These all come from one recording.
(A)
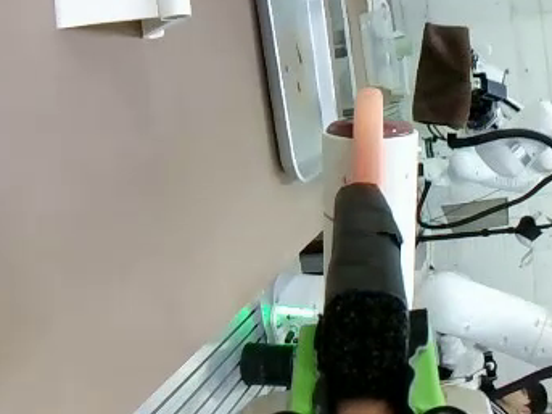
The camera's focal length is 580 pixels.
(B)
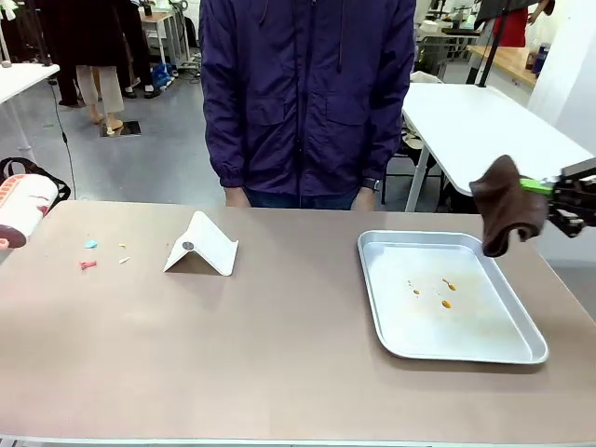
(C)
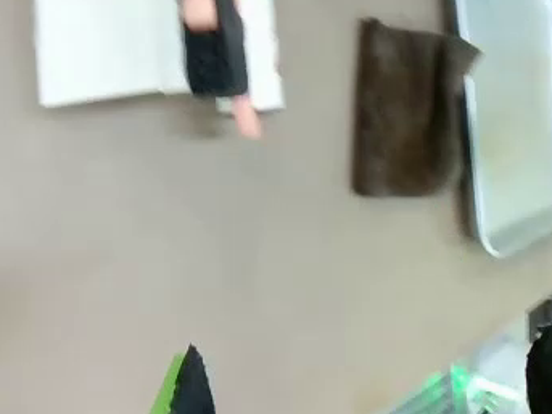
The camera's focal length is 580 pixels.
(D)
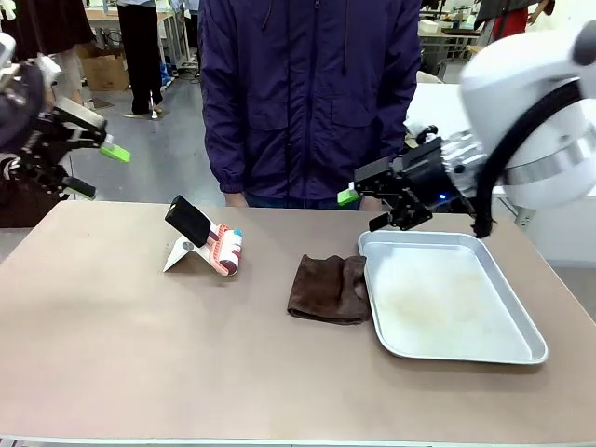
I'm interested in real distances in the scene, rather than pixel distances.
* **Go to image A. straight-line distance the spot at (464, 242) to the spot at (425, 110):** 2.893 m.
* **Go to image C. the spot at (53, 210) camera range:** 0.362 m.
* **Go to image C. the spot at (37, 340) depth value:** 0.358 m.
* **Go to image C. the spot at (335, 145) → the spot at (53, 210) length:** 0.250 m.
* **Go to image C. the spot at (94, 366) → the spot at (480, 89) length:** 0.506 m.
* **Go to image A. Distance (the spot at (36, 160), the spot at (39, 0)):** 0.125 m.
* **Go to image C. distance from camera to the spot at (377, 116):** 0.517 m.
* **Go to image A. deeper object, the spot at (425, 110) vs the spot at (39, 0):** The spot at (425, 110).
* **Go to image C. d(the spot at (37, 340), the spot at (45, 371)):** 0.022 m.
